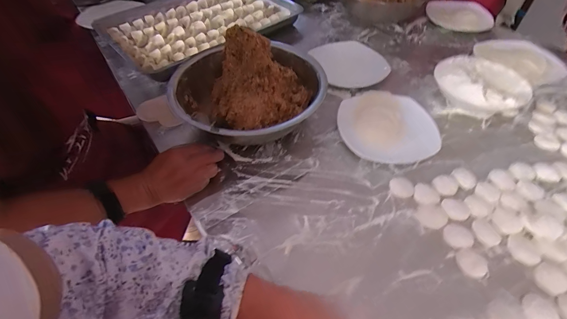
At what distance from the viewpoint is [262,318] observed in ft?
0.83

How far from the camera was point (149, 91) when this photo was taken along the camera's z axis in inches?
27.39

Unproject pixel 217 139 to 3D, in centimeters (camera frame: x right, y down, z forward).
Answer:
(-12.4, -3.8, 54.9)

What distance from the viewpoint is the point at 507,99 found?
54.1cm

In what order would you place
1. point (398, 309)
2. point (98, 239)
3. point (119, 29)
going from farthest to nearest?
point (119, 29) > point (398, 309) > point (98, 239)

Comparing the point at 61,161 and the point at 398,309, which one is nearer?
the point at 398,309

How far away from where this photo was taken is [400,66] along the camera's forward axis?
730 millimetres

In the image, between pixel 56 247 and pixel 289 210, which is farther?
pixel 289 210

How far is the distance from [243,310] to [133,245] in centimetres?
11.5

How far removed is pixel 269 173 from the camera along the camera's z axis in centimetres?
50.6

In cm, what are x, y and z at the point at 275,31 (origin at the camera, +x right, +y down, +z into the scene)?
(-2.2, -36.9, 83.8)

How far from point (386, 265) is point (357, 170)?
0.543 ft

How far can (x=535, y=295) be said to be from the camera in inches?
14.67

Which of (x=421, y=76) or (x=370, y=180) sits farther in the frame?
(x=421, y=76)

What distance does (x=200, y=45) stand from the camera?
74.4 centimetres

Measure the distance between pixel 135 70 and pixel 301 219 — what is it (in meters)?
0.52

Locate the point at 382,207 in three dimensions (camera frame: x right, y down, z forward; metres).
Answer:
(0.156, 0.076, 0.458)

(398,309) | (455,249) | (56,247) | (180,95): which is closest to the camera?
(56,247)

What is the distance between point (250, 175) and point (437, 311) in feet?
1.08

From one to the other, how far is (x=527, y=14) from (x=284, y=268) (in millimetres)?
1526

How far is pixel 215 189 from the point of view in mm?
495

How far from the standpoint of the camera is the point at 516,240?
41.9 centimetres

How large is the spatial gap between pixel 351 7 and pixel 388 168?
628 millimetres
